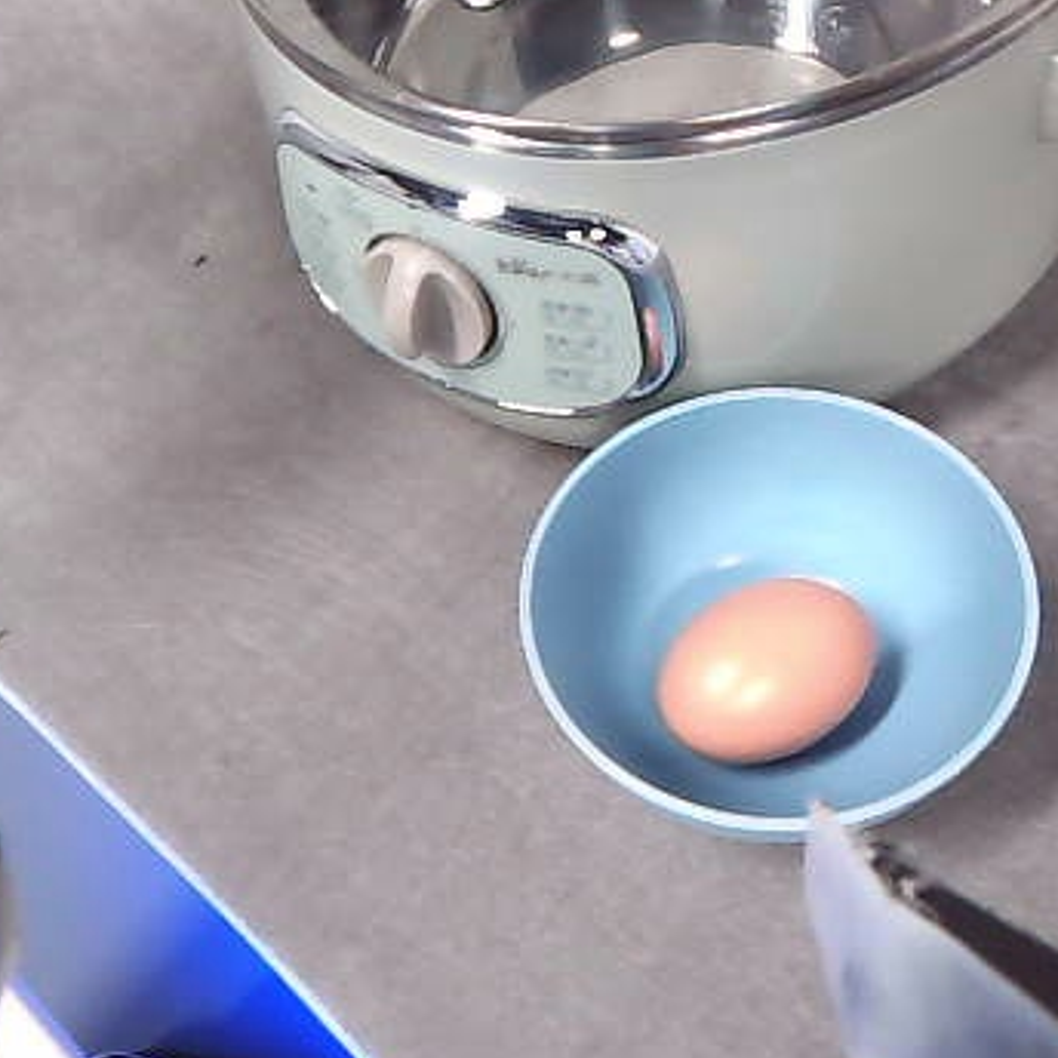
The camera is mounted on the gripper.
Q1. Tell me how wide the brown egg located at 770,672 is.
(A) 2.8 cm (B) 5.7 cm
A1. (B) 5.7 cm

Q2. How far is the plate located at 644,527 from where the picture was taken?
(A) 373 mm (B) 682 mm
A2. (A) 373 mm

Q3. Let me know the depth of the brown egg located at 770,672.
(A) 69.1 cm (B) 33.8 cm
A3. (B) 33.8 cm

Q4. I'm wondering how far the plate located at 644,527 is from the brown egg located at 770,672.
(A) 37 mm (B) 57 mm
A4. (B) 57 mm

